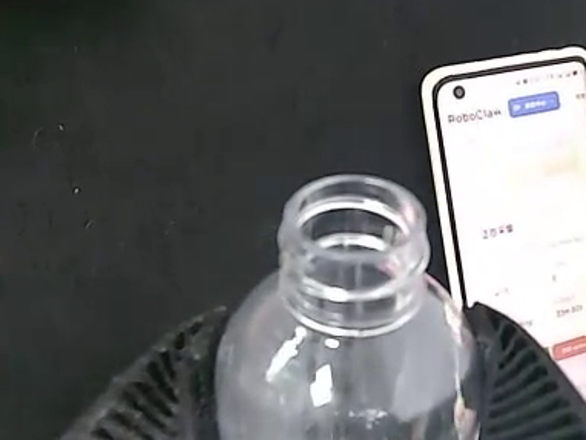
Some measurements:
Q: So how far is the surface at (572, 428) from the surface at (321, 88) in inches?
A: 7.4in
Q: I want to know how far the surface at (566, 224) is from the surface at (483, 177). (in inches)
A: 1.7in
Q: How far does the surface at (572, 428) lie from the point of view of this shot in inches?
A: 3.8in
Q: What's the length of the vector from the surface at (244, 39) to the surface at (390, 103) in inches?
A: 2.4in
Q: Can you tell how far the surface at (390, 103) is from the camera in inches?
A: 10.6in
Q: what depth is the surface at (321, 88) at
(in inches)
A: 10.4in
